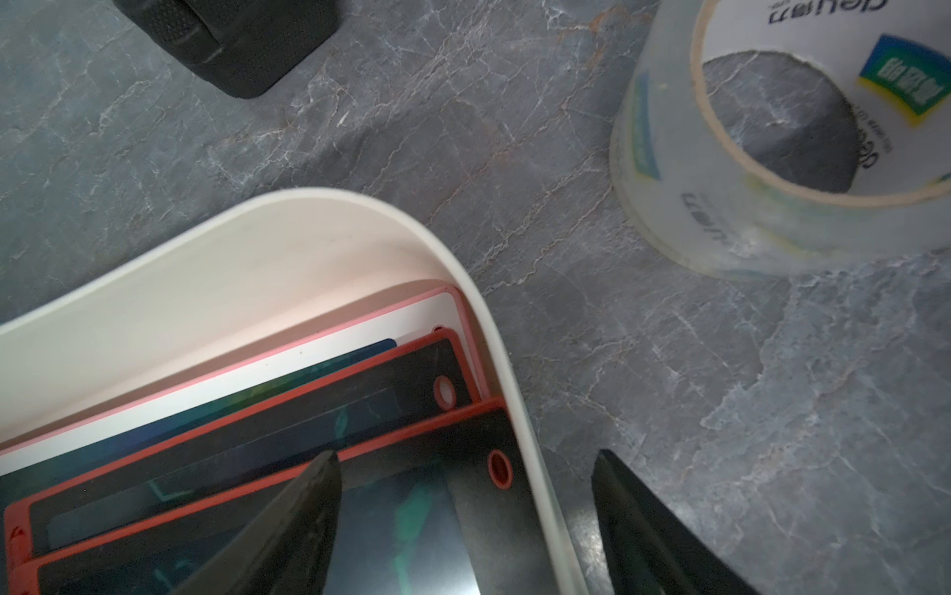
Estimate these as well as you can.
Starting from the current fingertip position, how should the arm move in the gripper frame to reach the tape roll?
7.3 centimetres to the right, 6.2 centimetres up and 2.8 centimetres forward, gripper frame.

